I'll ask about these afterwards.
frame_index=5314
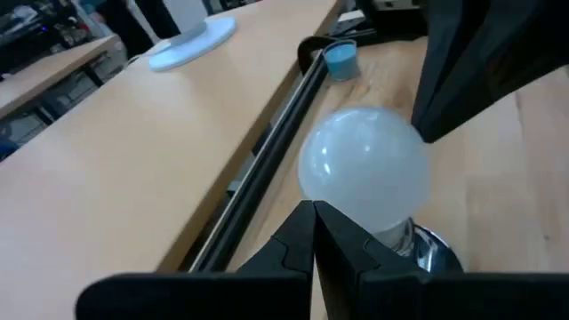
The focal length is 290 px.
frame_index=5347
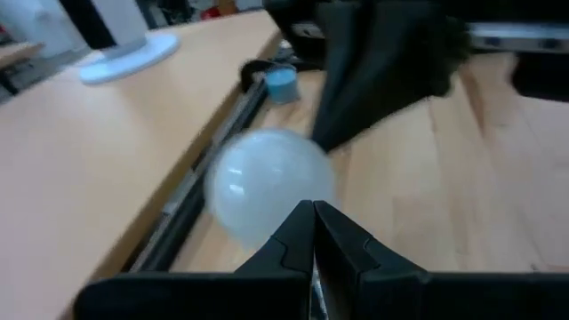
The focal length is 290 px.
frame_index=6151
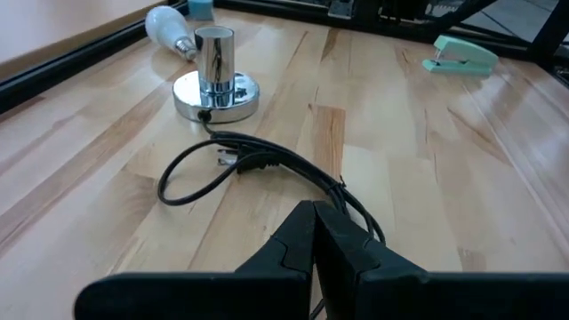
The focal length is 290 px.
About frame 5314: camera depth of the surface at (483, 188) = 0.242 meters
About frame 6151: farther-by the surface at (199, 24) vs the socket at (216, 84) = 0.241 meters
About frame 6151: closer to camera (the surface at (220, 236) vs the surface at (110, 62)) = The surface at (220, 236)
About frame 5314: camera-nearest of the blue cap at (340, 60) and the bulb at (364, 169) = The bulb
